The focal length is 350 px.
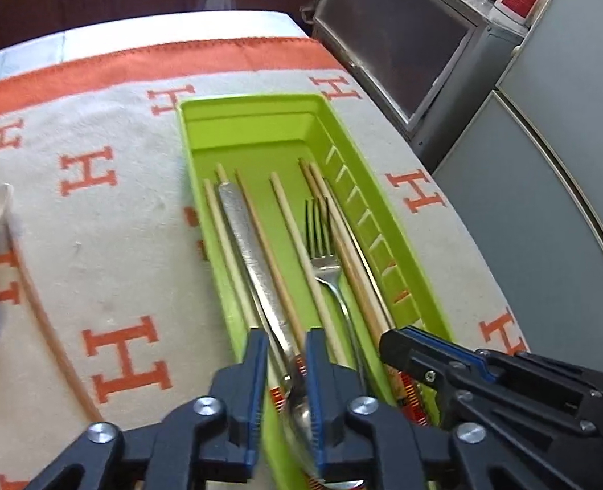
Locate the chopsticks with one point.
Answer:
[291,227]

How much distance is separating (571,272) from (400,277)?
45.8cm

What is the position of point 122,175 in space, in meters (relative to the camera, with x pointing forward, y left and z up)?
(0.234, 0.134, 0.052)

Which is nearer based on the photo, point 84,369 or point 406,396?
point 84,369

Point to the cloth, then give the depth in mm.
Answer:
[115, 227], 212 mm

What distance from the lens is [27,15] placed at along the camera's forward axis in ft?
1.868

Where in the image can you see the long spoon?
(249,249)

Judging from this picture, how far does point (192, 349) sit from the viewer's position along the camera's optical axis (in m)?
0.187

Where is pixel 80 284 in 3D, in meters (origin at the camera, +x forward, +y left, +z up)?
(0.186, 0.137, -0.025)

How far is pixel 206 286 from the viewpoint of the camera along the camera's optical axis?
209 mm

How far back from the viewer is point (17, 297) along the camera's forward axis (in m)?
0.168

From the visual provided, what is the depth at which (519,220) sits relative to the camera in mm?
541

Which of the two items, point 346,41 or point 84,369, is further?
point 346,41

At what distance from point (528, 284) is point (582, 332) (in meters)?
0.143

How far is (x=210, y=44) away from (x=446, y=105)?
1.656ft

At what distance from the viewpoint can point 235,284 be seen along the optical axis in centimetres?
20.7

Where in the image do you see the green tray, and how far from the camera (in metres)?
[251,104], 0.248 metres

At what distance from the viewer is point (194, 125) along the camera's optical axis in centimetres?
24.0

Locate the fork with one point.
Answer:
[323,249]

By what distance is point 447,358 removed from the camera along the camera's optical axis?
13.9cm

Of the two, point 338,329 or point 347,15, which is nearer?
point 338,329

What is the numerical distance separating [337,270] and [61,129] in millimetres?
261
